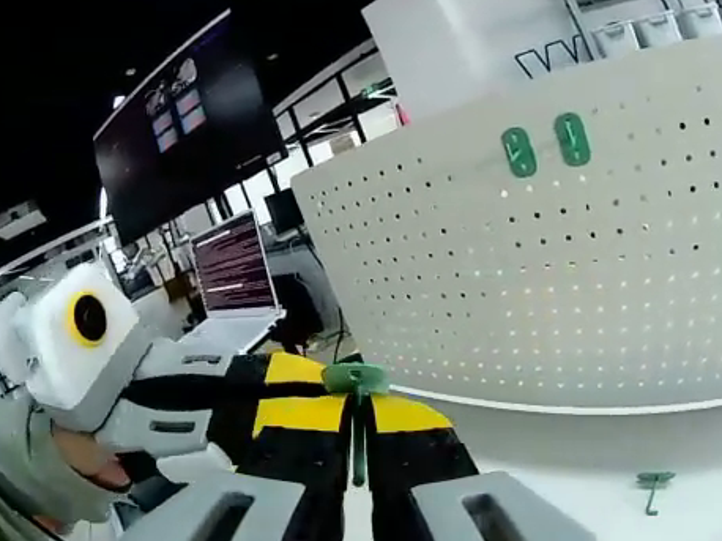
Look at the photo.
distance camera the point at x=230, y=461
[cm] It's roughly 12 cm from the lens.
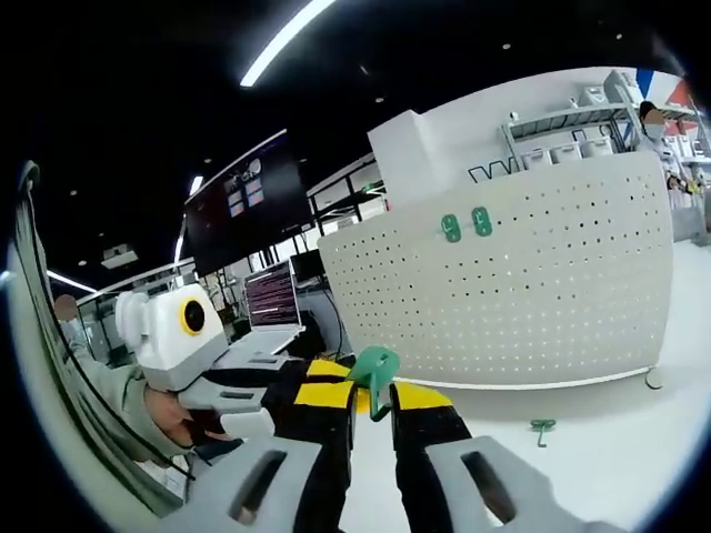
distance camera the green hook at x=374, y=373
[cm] It's roughly 12 cm from the lens.
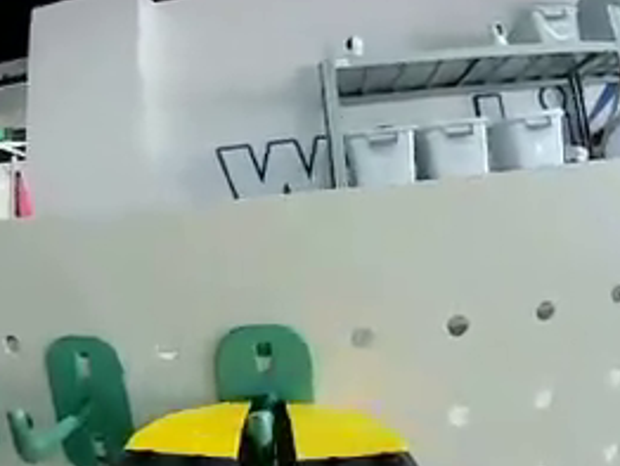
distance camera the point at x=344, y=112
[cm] It's roughly 263 cm from the lens.
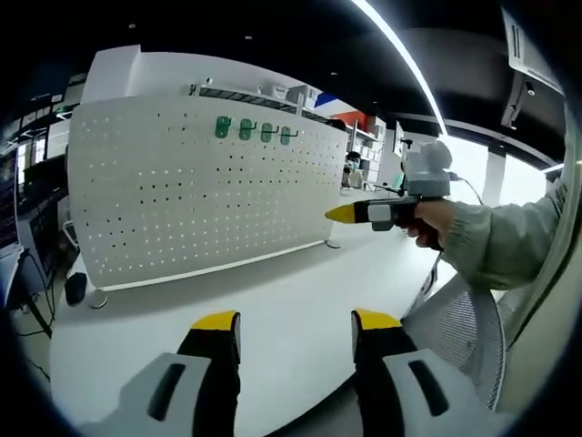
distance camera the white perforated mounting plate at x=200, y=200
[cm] It's roughly 34 cm from the lens.
